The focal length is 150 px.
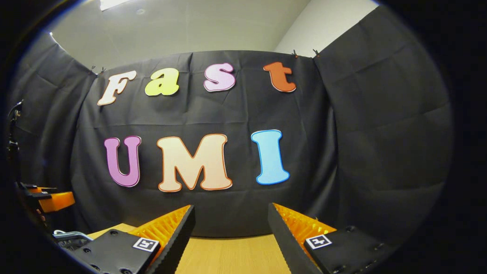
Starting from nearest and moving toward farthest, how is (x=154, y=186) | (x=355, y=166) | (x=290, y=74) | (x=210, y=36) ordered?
(x=154, y=186), (x=355, y=166), (x=290, y=74), (x=210, y=36)

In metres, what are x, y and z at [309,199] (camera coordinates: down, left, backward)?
(0.389, -0.378, -0.709)

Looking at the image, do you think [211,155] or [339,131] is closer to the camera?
[211,155]

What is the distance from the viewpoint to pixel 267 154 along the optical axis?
72.0cm

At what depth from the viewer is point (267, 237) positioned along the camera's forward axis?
2.016 ft

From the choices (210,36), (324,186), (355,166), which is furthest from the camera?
(210,36)

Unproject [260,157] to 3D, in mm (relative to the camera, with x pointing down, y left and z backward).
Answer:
(108, -84, -713)

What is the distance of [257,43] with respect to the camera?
1986 mm

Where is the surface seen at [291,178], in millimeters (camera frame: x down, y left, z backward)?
(237, -247, -704)

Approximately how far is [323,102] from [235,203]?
2.855ft

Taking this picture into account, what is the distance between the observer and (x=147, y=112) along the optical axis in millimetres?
671

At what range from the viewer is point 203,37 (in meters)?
1.705

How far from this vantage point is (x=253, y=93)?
2.652 feet

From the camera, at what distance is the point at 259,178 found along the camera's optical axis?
26.83 inches

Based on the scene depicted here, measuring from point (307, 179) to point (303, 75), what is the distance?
76.9 centimetres

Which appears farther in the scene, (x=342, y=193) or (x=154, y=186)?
(x=342, y=193)

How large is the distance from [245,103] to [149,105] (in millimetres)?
529

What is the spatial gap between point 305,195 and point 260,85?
749 millimetres

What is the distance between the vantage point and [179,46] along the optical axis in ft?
5.899

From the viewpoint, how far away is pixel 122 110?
2.113 feet

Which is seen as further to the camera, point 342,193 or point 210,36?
point 210,36

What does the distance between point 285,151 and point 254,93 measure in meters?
0.402

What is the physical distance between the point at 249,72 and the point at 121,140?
2.830ft
